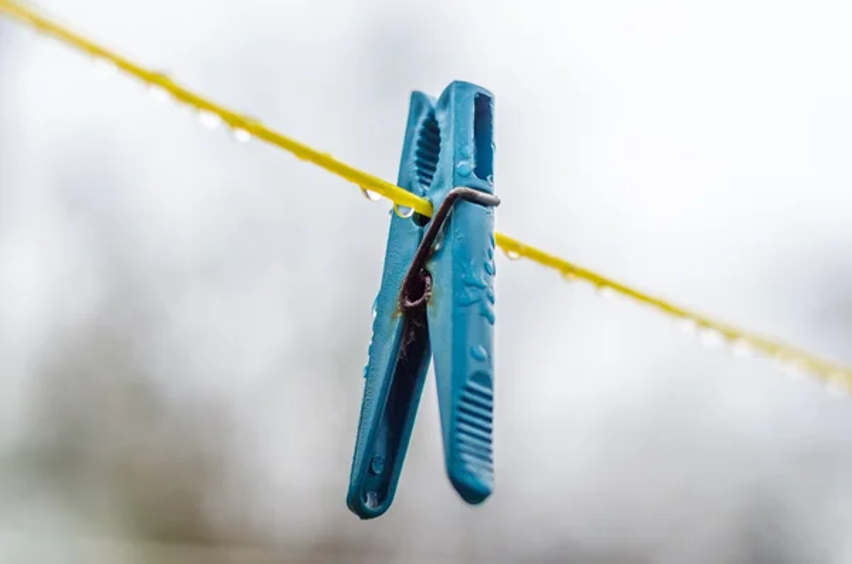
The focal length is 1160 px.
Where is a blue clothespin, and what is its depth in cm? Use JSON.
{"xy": [436, 304], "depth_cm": 18.9}
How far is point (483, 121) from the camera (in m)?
0.204
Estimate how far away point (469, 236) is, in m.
0.191
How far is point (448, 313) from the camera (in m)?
0.185
